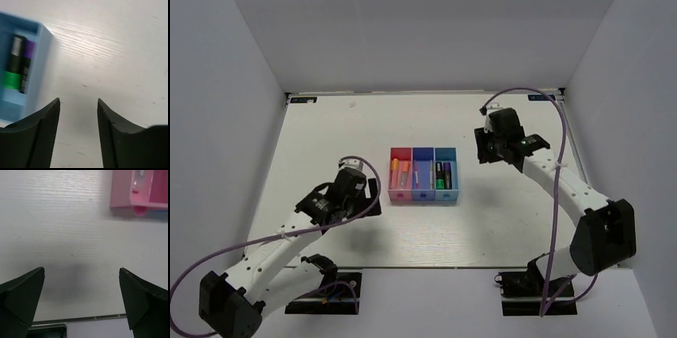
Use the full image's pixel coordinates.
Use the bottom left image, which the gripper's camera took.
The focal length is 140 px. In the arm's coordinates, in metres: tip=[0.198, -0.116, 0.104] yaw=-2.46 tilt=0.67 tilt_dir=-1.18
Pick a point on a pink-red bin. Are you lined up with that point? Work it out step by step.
Pink-red bin: at (144, 203)
Going straight down, the gripper lands at: (71, 251)
Gap right in the image ≈ 0.081 m
Gap up in the image ≈ 0.072 m
Image right, in the arm's axes = (cos(yaw), sin(yaw)) = (cos(-2.46), sin(-2.46)) = (-0.777, -0.630)
Image up, in the arm's axes = (-sin(yaw), cos(yaw)) = (0.630, -0.777)
Move = gap right × image right + gap up × image up = 0.081 × (-0.777, -0.630) + 0.072 × (0.630, -0.777) = (-0.018, -0.107) m
Goal = tip + move = (0.198, -0.116) + (-0.018, -0.107) = (0.180, -0.223) m
Distance to move = √((-0.018)² + (-0.107)²) = 0.109 m
Lined up (within 0.02 m)? 0.109 ≥ 0.02, so no
